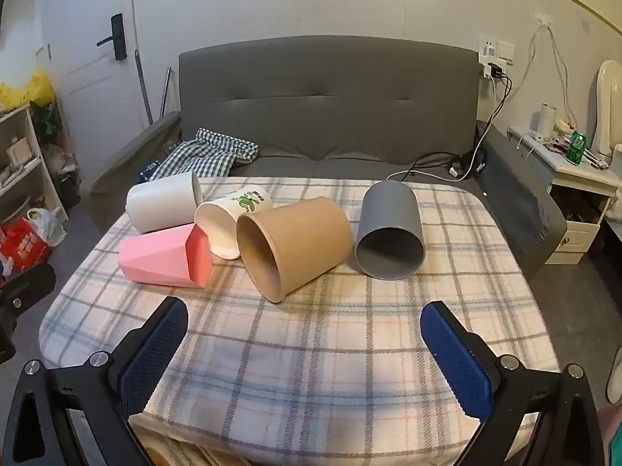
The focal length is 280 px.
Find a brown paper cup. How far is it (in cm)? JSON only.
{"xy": [294, 243], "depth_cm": 22.9}
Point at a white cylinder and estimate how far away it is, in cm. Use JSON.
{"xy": [168, 202], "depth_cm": 33.3}
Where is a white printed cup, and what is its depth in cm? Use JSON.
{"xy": [215, 216], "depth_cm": 29.7}
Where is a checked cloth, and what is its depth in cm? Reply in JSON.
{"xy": [329, 376], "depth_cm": 20.0}
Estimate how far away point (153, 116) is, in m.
1.171
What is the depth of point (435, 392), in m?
0.176
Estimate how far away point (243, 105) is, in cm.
97.1
